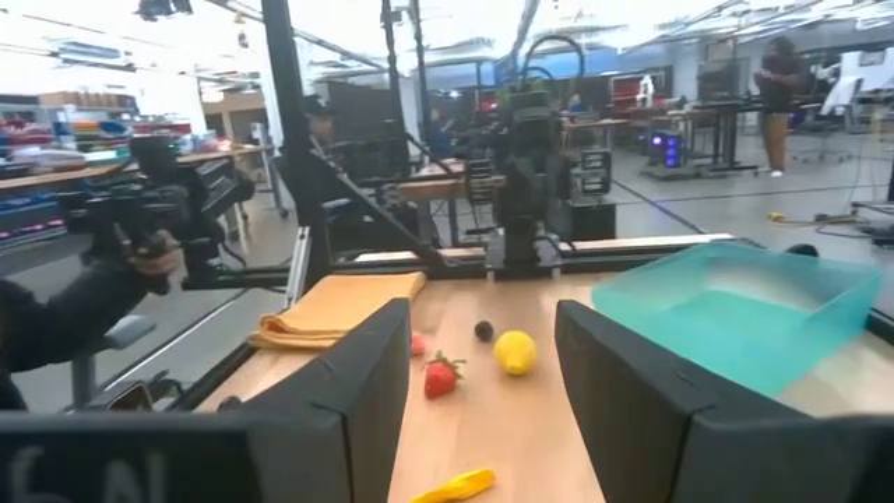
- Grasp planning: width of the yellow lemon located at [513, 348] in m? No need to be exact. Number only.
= 0.04
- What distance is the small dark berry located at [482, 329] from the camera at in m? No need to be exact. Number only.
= 0.55
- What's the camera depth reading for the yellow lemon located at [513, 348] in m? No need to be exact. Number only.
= 0.46
